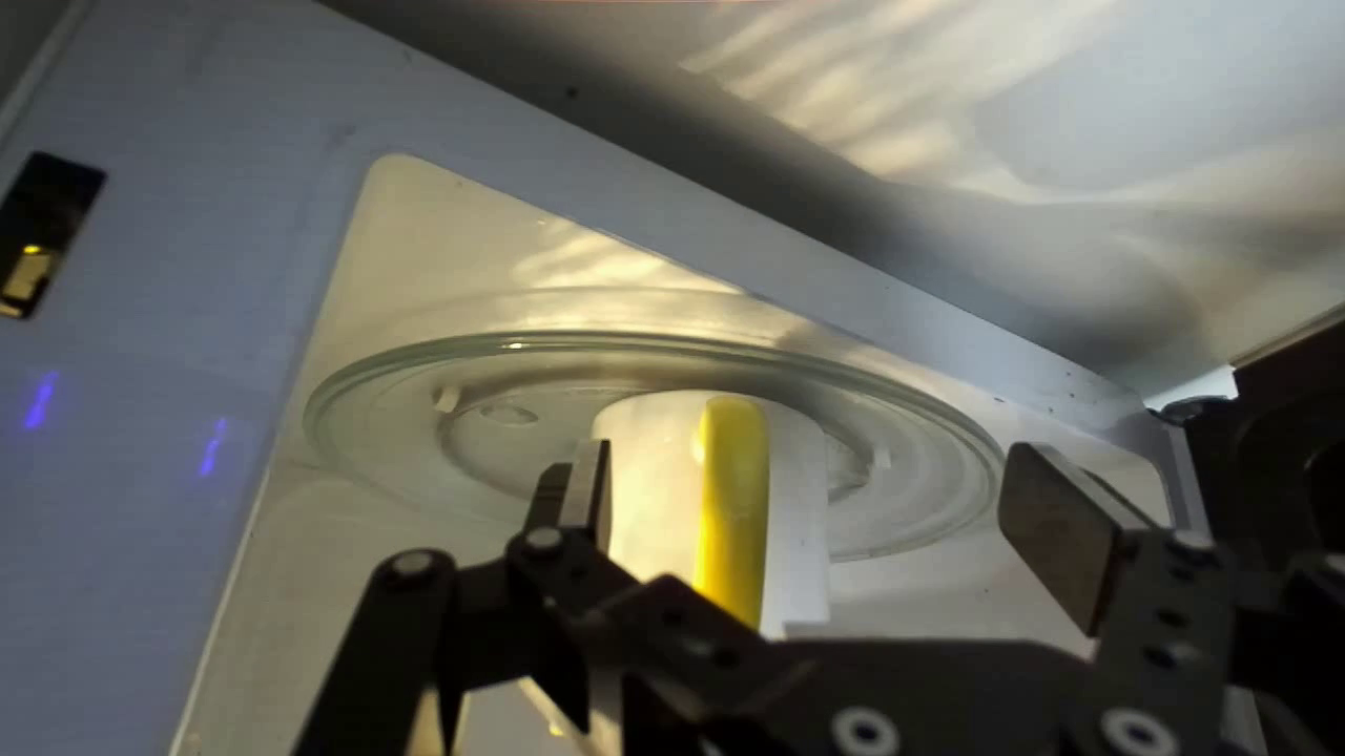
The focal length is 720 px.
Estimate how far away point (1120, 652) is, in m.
0.083
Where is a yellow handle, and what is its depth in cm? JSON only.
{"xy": [736, 439], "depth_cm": 17.9}
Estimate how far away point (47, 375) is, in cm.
10.4
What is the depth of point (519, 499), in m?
0.351
